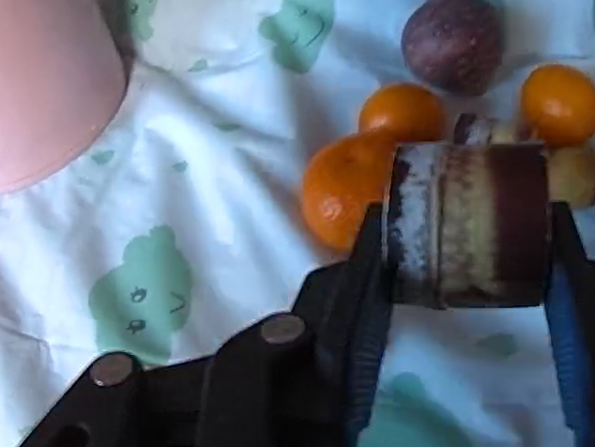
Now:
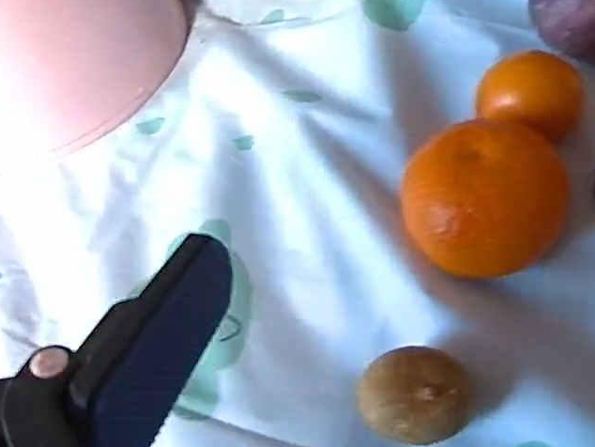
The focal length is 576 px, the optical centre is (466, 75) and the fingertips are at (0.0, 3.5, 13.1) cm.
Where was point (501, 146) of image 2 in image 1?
[372, 152]
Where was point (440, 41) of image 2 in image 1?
[334, 79]
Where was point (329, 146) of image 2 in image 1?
[248, 164]
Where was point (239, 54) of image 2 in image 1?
[173, 96]
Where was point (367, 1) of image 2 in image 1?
[275, 49]
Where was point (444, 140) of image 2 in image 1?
[331, 150]
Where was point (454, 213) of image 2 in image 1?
[338, 202]
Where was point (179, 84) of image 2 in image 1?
[124, 123]
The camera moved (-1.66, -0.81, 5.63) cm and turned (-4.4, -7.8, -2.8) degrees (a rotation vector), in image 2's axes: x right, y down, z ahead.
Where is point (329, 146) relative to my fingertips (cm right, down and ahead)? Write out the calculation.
Same point in image 1: (248, 164)
Lens distortion: too large to triangulate
Depth ≈ 18.9 cm
Right of the camera = (x - centre x) * depth / focal length = (329 - 466) * 18.9 / 576 = -4.5 cm
Down from the camera = (y - centre y) * depth / focal length = (146 - 75) * 18.9 / 576 = 2.3 cm
Offset = (right, down, depth) - fingertips = (-4.5, 2.3, 18.9) - (0.0, 3.5, 13.1) = (-4.5, -1.2, 5.8) cm
Between the fingers? no
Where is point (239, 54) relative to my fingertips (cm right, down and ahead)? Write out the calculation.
Same point in image 1: (173, 96)
Lens distortion: too large to triangulate
Depth ≈ 23.7 cm
Right of the camera ≈ -9.9 cm
Down from the camera ≈ -0.9 cm
Offset = (right, down, depth) - fingertips = (-9.9, -0.9, 23.7) - (0.0, 3.5, 13.1) = (-9.9, -4.4, 10.6) cm
Between the fingers? no
